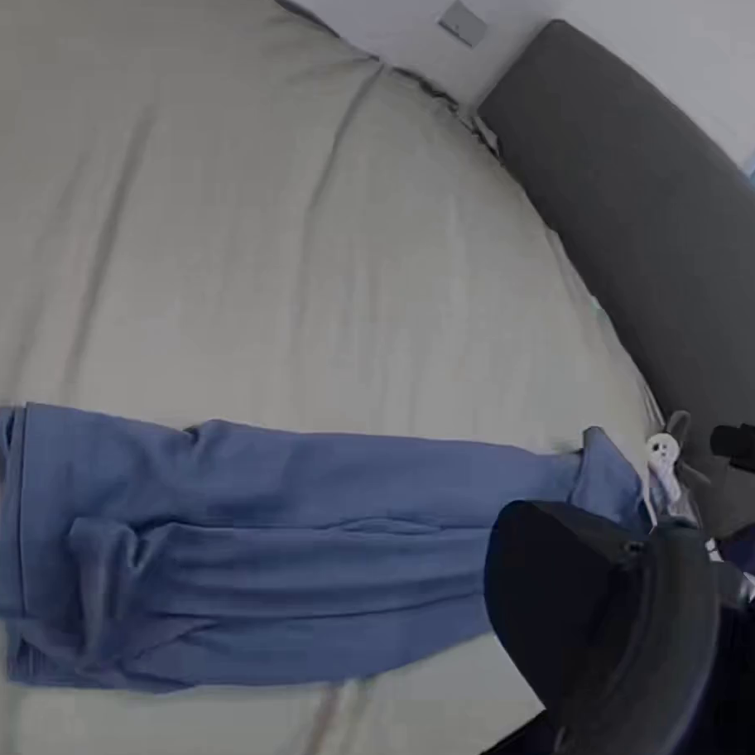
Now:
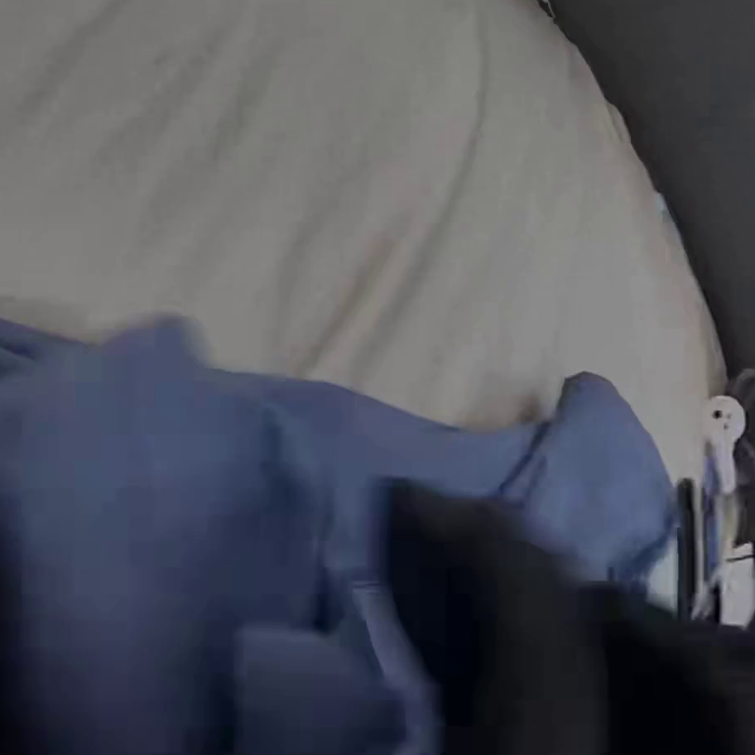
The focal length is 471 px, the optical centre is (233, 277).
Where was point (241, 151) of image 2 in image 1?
[387, 336]
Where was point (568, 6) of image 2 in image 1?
[511, 145]
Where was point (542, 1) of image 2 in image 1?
[492, 147]
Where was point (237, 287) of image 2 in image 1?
[404, 396]
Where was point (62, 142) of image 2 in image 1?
[333, 341]
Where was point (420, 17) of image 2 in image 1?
[428, 220]
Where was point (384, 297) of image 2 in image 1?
[450, 394]
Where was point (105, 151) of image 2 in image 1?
[348, 343]
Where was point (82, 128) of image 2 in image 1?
[336, 334]
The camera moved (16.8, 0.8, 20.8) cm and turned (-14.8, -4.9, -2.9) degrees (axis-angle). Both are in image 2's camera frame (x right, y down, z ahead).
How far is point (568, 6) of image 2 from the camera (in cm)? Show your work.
Same point in image 1: (511, 145)
Lens distortion: too large to triangulate
Depth ≈ 85.0 cm
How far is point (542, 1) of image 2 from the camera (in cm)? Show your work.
Same point in image 1: (492, 147)
Lens distortion: too large to triangulate
Depth ≈ 89.0 cm
